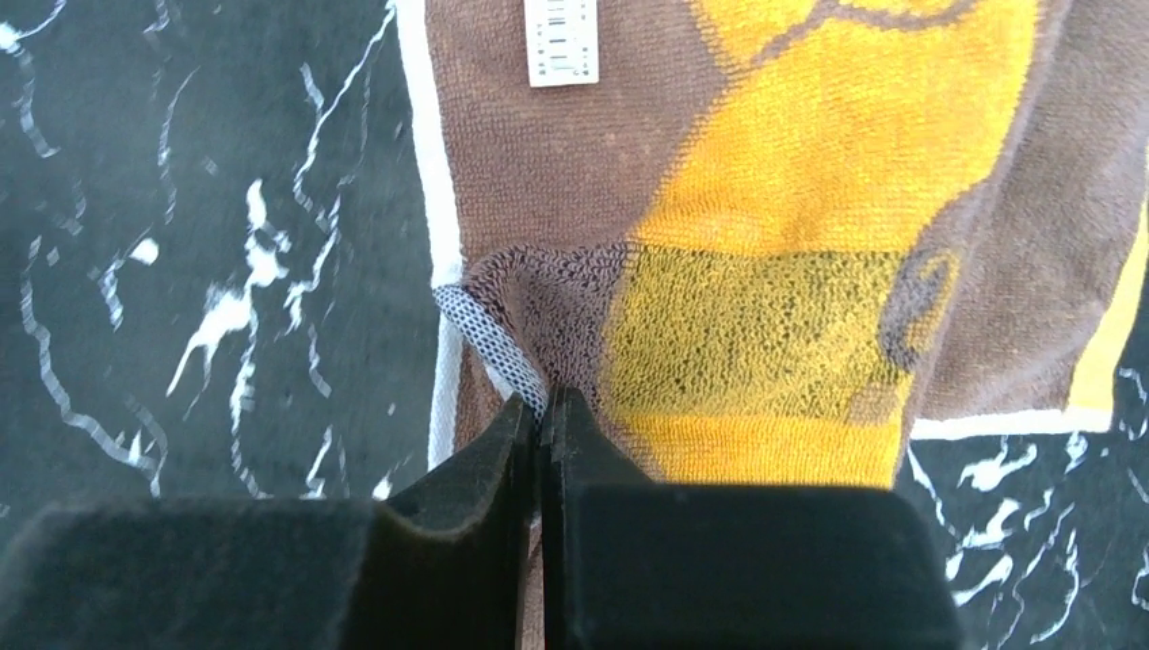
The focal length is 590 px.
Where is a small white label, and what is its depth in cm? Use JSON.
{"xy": [560, 46], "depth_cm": 13.3}
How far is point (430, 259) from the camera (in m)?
0.16
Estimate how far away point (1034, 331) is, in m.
0.16
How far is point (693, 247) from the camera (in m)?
0.14
